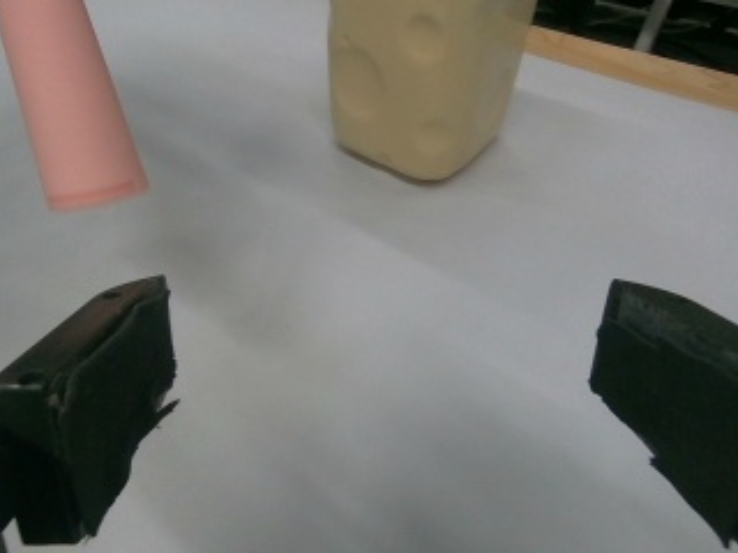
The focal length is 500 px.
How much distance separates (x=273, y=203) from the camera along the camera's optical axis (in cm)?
26.9

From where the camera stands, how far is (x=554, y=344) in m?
0.21

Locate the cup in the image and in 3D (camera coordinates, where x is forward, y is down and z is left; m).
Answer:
(427,79), at (0.228, -0.089, -0.026)

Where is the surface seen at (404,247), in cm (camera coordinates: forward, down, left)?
(25.0, -1.4, -1.7)

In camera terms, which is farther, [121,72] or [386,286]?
[121,72]

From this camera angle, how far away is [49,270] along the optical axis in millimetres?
235

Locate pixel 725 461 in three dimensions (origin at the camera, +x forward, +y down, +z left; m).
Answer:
(0.071, 0.025, -0.048)

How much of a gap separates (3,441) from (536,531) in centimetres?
16.0

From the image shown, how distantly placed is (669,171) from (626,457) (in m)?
0.18

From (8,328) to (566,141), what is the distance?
314mm

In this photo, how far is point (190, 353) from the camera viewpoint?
0.679 feet

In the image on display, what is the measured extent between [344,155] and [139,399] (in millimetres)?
241

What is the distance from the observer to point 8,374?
0.192 ft

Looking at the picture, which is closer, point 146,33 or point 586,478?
point 586,478

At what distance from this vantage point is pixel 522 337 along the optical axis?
0.22 metres

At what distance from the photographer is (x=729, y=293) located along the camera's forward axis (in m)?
0.23

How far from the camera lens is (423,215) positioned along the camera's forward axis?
0.27 metres

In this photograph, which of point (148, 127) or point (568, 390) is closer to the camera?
point (568, 390)
